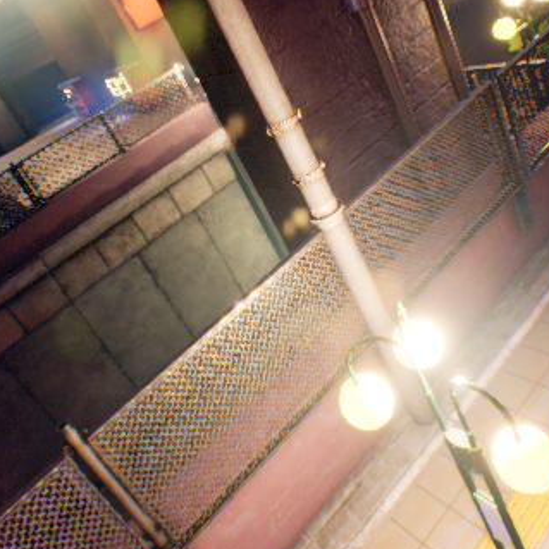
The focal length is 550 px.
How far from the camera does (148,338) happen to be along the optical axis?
1563 centimetres

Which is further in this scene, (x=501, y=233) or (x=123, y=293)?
(x=123, y=293)

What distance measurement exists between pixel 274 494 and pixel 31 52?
4527 cm

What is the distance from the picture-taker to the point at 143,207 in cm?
1457

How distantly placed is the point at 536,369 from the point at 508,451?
9.69 ft

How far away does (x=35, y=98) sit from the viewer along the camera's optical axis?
44456mm

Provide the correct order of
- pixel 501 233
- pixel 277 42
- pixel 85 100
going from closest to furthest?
pixel 277 42 → pixel 501 233 → pixel 85 100

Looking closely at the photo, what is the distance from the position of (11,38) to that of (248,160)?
1637 inches

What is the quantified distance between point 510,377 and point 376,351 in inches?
52.7

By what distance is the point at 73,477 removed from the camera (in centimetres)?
356

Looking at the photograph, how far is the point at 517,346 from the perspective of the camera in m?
5.54

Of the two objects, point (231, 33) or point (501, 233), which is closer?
point (231, 33)

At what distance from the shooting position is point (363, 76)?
20.6ft

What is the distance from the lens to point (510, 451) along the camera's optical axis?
263 centimetres

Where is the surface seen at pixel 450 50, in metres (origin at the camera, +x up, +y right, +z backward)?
(2.83, 2.20, -6.56)

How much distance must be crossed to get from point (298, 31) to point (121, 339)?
1134 cm

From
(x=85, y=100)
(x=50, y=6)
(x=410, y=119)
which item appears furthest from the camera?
(x=85, y=100)

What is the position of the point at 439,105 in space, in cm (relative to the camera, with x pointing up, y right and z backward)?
(229, 221, -713)

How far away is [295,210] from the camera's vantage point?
6.87 metres

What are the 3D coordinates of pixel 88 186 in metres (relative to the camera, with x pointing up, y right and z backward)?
(2.32, -4.76, -13.81)

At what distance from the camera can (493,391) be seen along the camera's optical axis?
529 cm

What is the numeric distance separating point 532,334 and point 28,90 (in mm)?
47719

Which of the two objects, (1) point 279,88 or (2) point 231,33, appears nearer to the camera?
(2) point 231,33
